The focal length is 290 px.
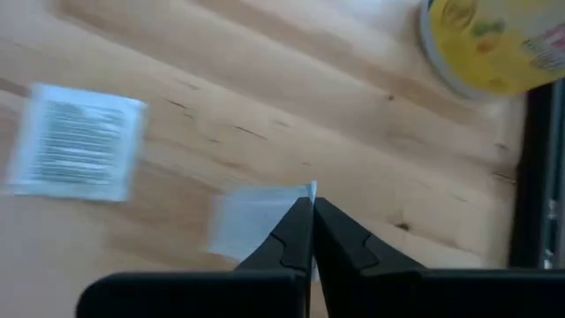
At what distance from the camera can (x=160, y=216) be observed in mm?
164

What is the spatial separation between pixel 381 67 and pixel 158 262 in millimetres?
200

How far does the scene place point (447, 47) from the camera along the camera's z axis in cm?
20.2

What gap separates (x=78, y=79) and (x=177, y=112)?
5.7cm

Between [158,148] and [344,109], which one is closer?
[158,148]

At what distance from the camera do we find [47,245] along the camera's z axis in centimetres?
14.7

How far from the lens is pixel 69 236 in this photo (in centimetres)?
15.1

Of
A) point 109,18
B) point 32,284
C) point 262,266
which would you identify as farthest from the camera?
point 109,18

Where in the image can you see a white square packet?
(252, 220)

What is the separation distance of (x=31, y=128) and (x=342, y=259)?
179 millimetres

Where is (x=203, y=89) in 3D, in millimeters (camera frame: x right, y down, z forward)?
(-53, -44, 180)

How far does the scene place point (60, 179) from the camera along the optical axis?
0.502 ft

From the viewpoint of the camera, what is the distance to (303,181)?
189 mm

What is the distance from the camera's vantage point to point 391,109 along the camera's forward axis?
0.21m

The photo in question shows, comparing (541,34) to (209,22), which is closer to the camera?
(541,34)

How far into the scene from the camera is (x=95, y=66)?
0.17 metres

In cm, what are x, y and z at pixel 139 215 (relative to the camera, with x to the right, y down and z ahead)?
(-8.4, 3.2, 16.1)

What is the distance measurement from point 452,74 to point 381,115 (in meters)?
0.06
